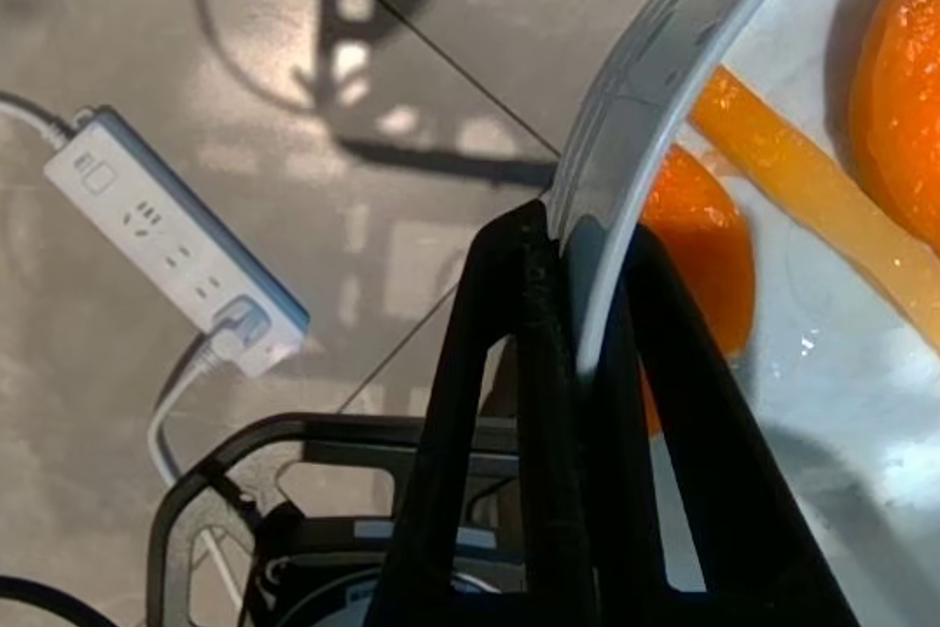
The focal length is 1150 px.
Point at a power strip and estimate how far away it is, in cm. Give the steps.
Pixel: (112, 175)
Opposite edges: (74, 136), (285, 355)
Apparent size = √((285 − 74)² + (355 − 136)²) = 304 px
Real size ≈ 20.8 cm
Depth = focal length × real size / apparent size = 1150 × 20.8 / 304 = 78.7 cm
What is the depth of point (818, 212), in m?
0.137
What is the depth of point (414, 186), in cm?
81.5
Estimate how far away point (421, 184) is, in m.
0.814
